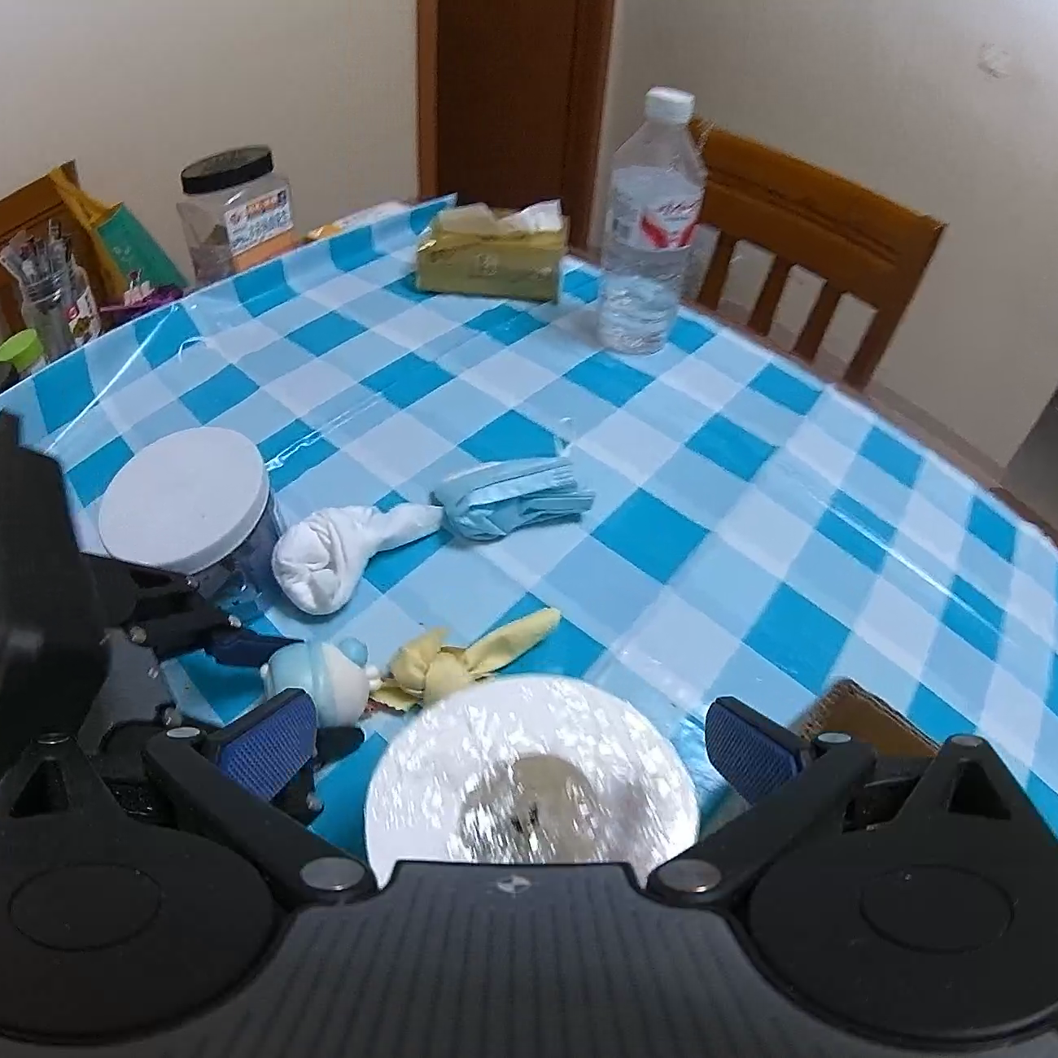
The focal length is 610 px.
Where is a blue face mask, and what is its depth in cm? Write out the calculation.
Pixel: (486, 501)
Edge pixels: (443, 515), (574, 476)
Span in the image = sqrt((574 - 443)**2 + (515 - 476)**2) = 137 px
Actual span ~ 7.7 cm
Distance = focal length * actual span / span in the image = 610 * 7.7 / 137 = 34.3 cm
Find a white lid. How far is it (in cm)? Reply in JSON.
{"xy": [192, 494], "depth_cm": 28.0}
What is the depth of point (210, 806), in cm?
6.6
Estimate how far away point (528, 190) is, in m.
2.019
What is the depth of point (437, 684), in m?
0.274
